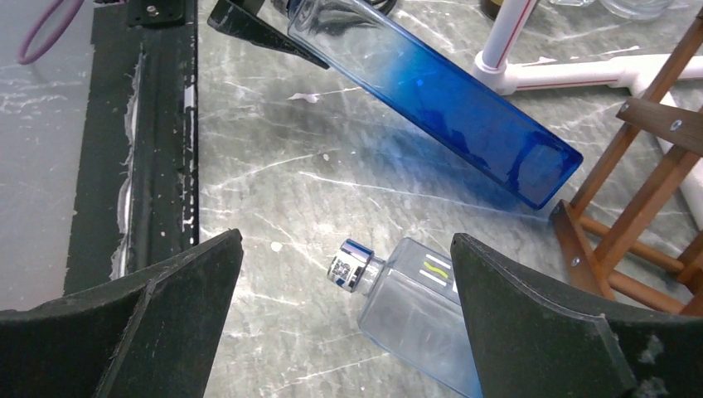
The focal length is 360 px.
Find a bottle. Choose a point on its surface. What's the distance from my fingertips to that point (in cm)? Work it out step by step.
Where the fingertips would meet: at (344, 242), depth ≈ 14.9 cm
Bottle: at (362, 43), depth ≈ 30.9 cm
Ahead = object depth − fingertip depth = 30.9 − 14.9 = 16.0 cm
Right of the fingertips ≈ 1.0 cm
Down from the fingertips ≈ -15.1 cm
Total distance = √(ahead² + right² + down²) = √(16.0² + 1.0² + (-15.1)²) = 22.0 cm
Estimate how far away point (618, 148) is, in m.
0.307
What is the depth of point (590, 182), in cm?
32.2
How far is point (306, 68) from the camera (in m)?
0.431
